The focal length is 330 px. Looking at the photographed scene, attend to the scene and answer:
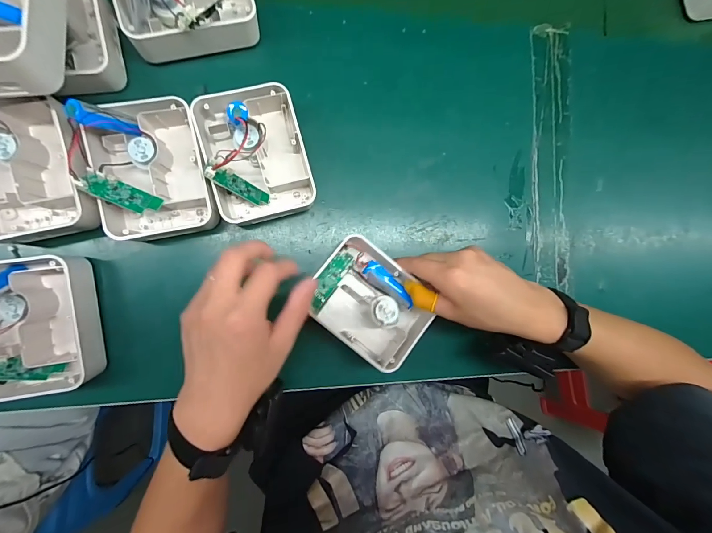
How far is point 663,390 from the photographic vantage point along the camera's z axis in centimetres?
28.8

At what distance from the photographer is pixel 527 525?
258mm

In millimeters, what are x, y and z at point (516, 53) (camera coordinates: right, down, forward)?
(205, -272, 427)

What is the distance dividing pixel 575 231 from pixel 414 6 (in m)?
0.347

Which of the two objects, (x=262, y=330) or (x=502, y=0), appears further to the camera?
(x=502, y=0)

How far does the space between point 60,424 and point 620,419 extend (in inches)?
29.08

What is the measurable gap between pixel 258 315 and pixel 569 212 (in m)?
0.410

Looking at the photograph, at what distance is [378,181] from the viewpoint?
0.398 m

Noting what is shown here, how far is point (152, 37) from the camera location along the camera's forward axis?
32.3 centimetres

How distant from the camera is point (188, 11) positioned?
0.990 feet

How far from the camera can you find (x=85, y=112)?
0.286m

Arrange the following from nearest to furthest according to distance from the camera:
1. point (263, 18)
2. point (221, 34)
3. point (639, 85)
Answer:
point (221, 34) → point (263, 18) → point (639, 85)

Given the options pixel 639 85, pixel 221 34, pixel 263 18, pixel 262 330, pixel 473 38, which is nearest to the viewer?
pixel 262 330

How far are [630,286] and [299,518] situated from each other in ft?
1.698

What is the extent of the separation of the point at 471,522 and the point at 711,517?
0.522 feet

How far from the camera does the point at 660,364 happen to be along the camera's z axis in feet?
1.110

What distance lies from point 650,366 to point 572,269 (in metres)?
0.138

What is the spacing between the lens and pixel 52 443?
0.512m

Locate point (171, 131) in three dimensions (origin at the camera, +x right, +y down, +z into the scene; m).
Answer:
(-0.198, -0.145, 0.361)

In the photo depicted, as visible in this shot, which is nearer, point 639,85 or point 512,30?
point 512,30

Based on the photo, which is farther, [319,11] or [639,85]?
[639,85]

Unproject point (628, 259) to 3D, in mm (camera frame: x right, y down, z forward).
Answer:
(366, -9, 450)

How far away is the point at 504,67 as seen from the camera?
1.388 ft
